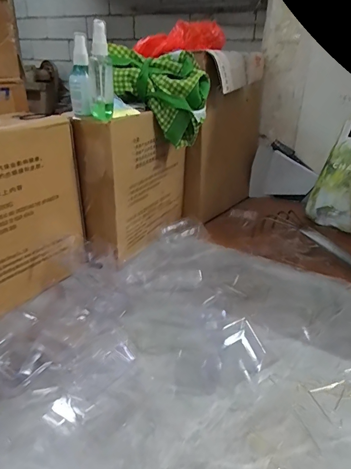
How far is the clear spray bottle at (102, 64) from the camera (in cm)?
55.3
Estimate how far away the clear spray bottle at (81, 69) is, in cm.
56.6
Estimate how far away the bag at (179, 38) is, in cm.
77.6
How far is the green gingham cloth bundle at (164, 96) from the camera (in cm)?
67.1
